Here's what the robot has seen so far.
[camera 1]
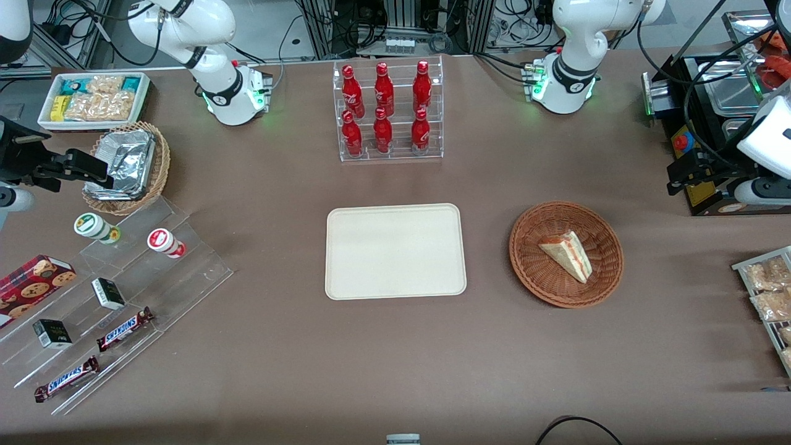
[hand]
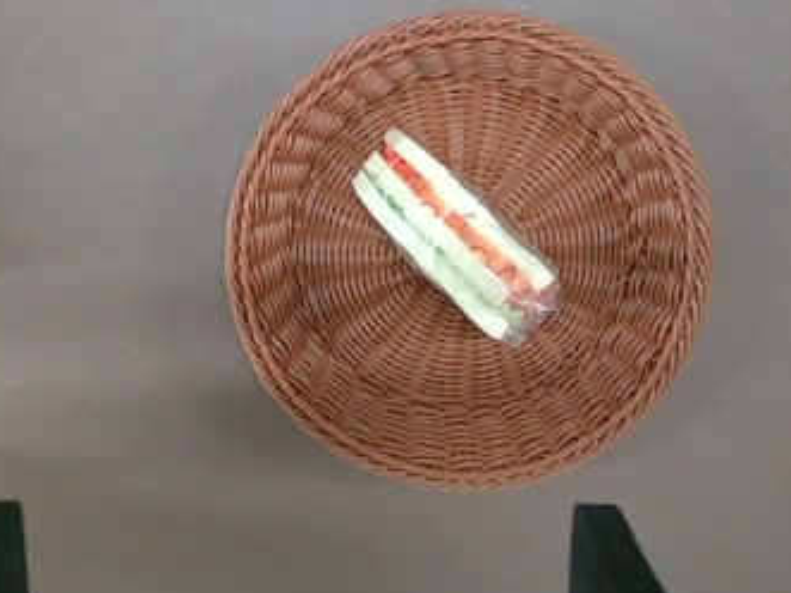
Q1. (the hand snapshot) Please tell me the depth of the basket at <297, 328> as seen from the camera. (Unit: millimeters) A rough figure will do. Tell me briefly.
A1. Relative to the camera, the basket at <297, 328> sits at a depth of 598 millimetres.

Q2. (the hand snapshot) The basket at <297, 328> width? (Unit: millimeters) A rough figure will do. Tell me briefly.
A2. The span of the basket at <297, 328> from edge to edge is 289 millimetres.

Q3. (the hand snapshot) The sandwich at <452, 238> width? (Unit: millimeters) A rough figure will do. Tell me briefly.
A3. Side to side, the width of the sandwich at <452, 238> is about 49 millimetres.

